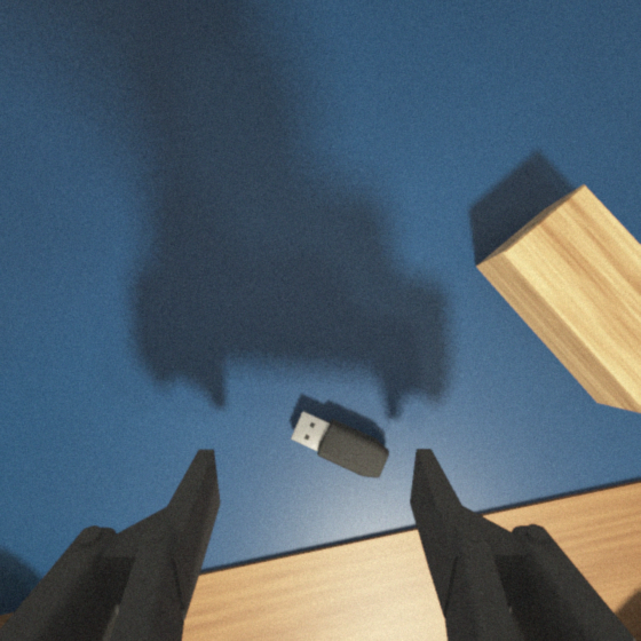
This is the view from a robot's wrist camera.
How would you describe where the block at (578, 293) is, relative to the fingers, on all three gripper axes? [centimetres] Return JSON. Positive means right and down and forward.
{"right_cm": 9.0, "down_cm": -5.4, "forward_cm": 2.6}

How far should I advance the hand so its fingertips are level with the USB stick at (341, 444)? [centimetres] Return JSON.
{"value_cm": 2.2}

What's the fingertip-to-target distance if the target is the spot at pixel (631, 495)? [centimetres] Return JSON.
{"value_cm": 12.7}

In image terms, is the USB stick at (341, 444) left of the end effector? Return JSON.
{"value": false}

How far forward of the tool tip is the spot at pixel (395, 17), along the tool axis? [centimetres] Return JSON.
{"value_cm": 10.5}

Measure how far the spot at pixel (63, 317) is from the gripper's fingertips. [centimetres] Return JSON.
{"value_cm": 12.9}

